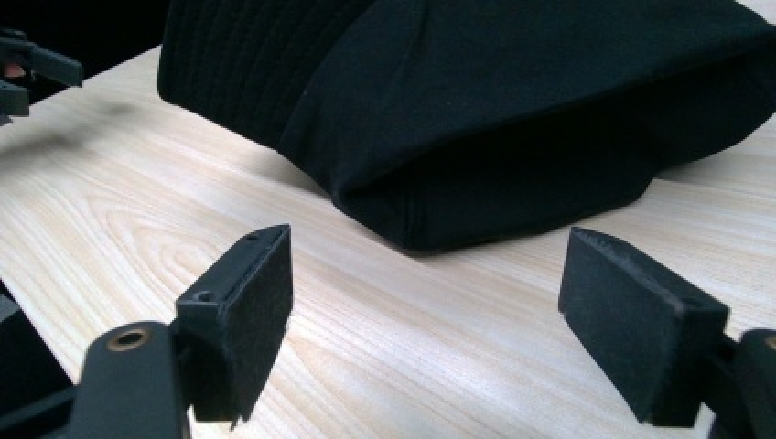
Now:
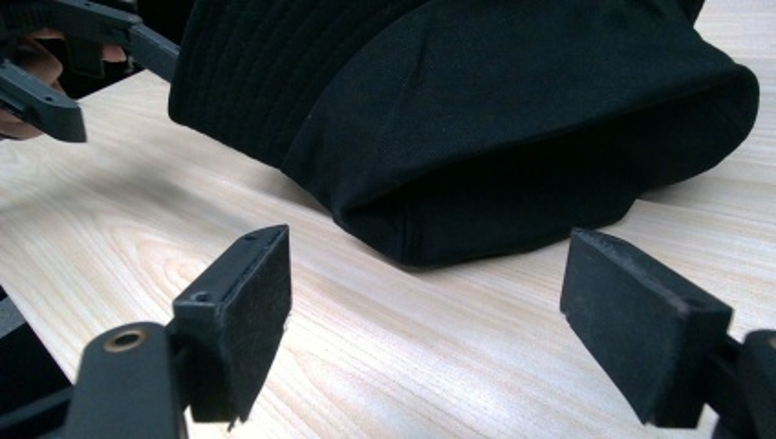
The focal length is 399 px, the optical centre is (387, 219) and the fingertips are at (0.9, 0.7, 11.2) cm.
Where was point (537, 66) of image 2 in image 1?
[550, 32]
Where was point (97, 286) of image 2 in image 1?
[93, 274]
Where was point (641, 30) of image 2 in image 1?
out of view
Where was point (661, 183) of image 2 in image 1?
[681, 161]
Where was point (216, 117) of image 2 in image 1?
[208, 96]
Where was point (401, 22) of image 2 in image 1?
out of view
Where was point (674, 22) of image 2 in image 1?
out of view
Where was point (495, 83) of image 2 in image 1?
[504, 51]
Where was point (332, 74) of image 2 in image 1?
[327, 46]
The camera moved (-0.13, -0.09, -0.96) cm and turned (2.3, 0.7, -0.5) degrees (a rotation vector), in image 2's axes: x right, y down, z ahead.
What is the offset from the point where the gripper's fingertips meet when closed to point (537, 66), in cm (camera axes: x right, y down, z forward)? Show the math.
Match in image 1: (550, 32)
Lens distortion: small
Without the rotation = (550, 32) rotated by (-2.3, -0.7, 0.5) degrees = (543, 53)
Parallax in y = 53 - 66 = -13 px
Pixels from centre = 53 - 219 = -166 px
Depth = (focal length × move down - pixels from centre × move ahead) / parallax = (399 × (-0.09) - (-166) × (-0.96)) / (-13) = (-35.91 - 159.36) / (-13) = -195.27 / (-13) = 15.0 cm
Right of the camera = (x - centre x) × depth / focal length = (537 - 387) × 15.0 / 399 = 5.6 cm
Down from the camera = (y - centre y) × depth / focal length = (66 - 219) × 15.0 / 399 = -5.8 cm
Offset = (right, down, depth) - fingertips = (5.6, -5.8, 15.0) - (0.9, 0.7, 11.2) = (4.7, -6.5, 3.8) cm
Between the fingers? no
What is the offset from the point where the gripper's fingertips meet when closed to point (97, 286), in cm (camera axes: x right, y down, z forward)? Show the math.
Match in image 1: (93, 274)
Lens distortion: small
Without the rotation = (93, 274) rotated by (-2.3, -0.7, 0.5) degrees = (83, 288)
Parallax in x = 83 - 97 = -14 px
Pixels from centre = 83 - 387 = -304 px
Depth = (focal length × move right - pixels from centre × move ahead) / parallax = (399 × (-0.13) - (-304) × (-0.96)) / (-14) = (-51.87 - 291.84) / (-14) = -343.71 / (-14) = 24.6 cm
Right of the camera = (x - centre x) × depth / focal length = (97 - 387) × 24.6 / 399 = -17.9 cm
Down from the camera = (y - centre y) × depth / focal length = (286 - 219) × 24.6 / 399 = 4.1 cm
Offset = (right, down, depth) - fingertips = (-17.9, 4.1, 24.6) - (0.9, 0.7, 11.2) = (-18.8, 3.4, 13.4) cm
Between the fingers? no
